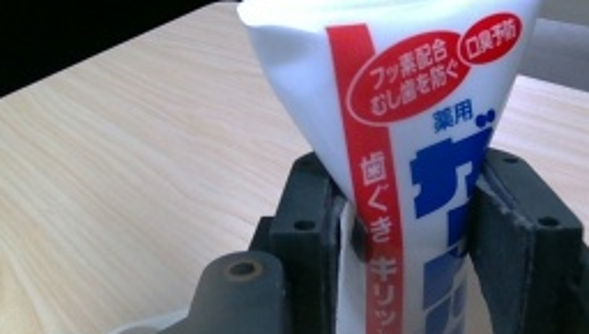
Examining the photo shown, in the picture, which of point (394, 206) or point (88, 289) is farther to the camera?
point (88, 289)

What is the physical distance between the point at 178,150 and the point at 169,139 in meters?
0.02

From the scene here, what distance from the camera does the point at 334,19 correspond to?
7.5 cm

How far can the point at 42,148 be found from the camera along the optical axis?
0.40 m

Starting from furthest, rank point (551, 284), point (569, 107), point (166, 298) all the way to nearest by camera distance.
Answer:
point (569, 107) → point (166, 298) → point (551, 284)

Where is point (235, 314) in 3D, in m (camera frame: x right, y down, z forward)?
(-0.007, 0.018, 0.061)

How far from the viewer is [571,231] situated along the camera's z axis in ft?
0.23

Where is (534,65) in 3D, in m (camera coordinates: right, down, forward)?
(0.734, -0.310, 1.439)

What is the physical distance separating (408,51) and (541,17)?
4.825 feet

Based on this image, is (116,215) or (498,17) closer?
(498,17)

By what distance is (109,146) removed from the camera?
387 millimetres

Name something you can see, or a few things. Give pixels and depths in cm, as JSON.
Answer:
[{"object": "toothpaste tube", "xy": [415, 194], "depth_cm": 8.5}]

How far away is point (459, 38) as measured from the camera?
0.08 meters

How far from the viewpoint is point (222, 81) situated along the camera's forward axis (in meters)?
0.44

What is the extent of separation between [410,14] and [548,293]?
4.8cm

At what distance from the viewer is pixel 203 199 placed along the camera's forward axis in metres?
0.32

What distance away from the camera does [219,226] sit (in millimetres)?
298

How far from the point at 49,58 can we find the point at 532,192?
0.85m
